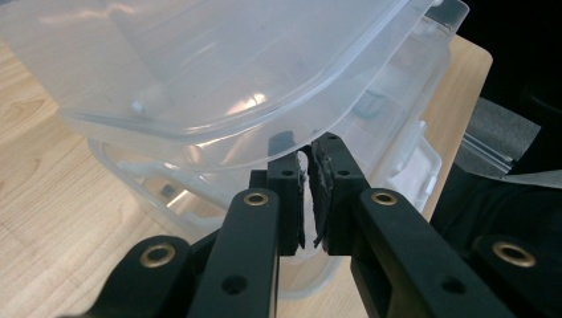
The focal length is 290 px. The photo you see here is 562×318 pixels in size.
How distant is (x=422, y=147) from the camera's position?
0.260m

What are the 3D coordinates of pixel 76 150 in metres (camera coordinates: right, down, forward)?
(-0.207, -0.009, 0.288)

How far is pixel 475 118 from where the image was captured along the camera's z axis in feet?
4.563

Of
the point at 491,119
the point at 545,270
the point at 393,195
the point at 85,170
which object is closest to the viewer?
the point at 545,270

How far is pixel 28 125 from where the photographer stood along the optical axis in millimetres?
294

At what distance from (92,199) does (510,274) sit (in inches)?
12.02

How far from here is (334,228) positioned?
0.086m

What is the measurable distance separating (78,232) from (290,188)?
0.815 ft

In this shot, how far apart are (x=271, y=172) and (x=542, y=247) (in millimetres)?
292

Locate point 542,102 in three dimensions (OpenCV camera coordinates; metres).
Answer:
(0.374, -0.081, 0.408)

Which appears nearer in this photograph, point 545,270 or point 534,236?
point 545,270

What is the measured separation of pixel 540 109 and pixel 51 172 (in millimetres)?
616

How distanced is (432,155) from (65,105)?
1.224 ft

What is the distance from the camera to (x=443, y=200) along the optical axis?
0.353 m

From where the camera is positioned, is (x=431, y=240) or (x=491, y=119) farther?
(x=491, y=119)

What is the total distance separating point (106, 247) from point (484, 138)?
1.553m

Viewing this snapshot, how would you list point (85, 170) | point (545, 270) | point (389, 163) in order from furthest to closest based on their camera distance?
point (85, 170) > point (389, 163) > point (545, 270)

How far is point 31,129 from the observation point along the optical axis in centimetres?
29.3

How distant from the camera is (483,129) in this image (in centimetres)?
136.0

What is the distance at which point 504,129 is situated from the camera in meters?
1.387

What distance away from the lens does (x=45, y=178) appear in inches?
10.60

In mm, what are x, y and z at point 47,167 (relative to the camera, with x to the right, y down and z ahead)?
(-225, 8, 275)

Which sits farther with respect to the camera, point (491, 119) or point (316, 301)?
point (491, 119)
